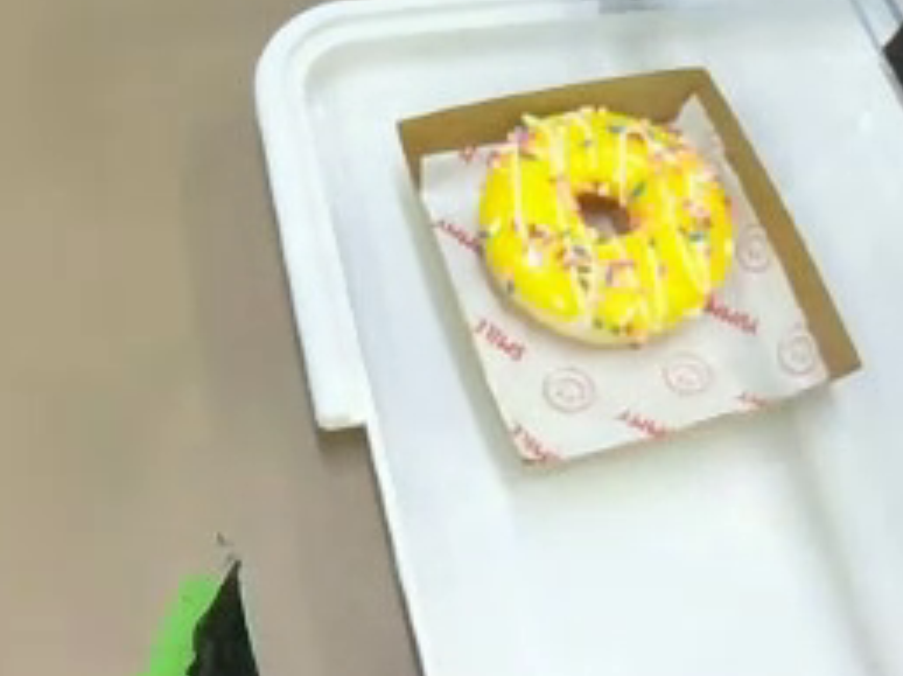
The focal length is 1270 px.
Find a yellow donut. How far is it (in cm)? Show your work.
Pixel: (607, 285)
Endpoints: (481, 227), (729, 227)
Span in pixels = 729 - 481 = 248 px
Real span ≈ 9.1 cm
Depth = focal length * real span / span in pixels = 1270 * 9.1 / 248 = 46.6 cm
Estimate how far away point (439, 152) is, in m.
0.471
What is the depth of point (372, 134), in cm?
47.8
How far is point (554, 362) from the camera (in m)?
0.443
